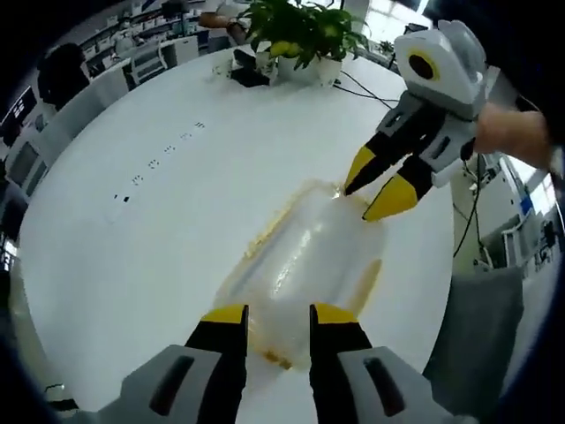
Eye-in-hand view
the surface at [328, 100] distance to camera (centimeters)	43.7
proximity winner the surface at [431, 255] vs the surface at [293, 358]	surface at [293, 358]
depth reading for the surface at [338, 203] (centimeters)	27.6
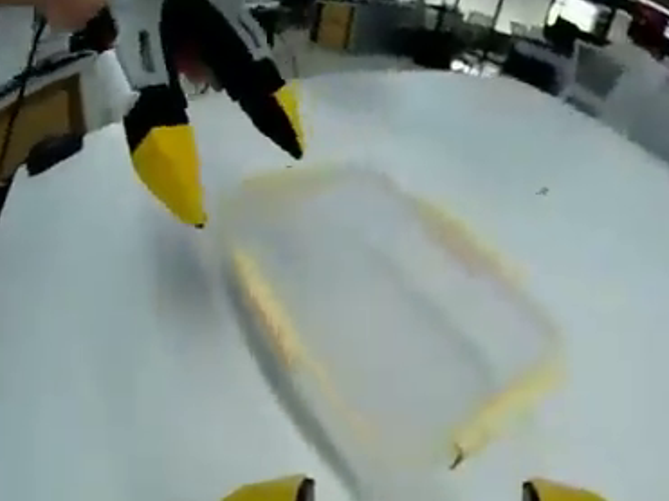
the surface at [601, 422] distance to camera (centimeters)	17.1
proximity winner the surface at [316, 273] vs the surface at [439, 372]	surface at [439, 372]
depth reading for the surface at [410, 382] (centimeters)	19.9
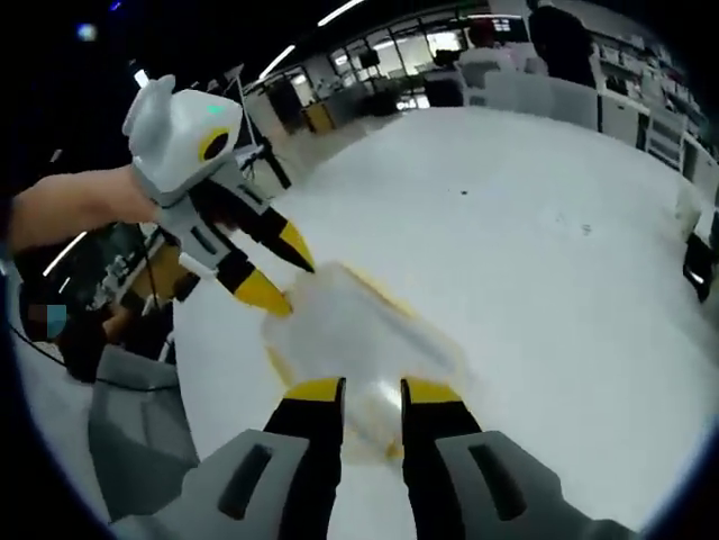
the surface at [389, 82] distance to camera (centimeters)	375.7
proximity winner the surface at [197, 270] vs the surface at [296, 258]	surface at [197, 270]
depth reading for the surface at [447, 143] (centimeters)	51.6
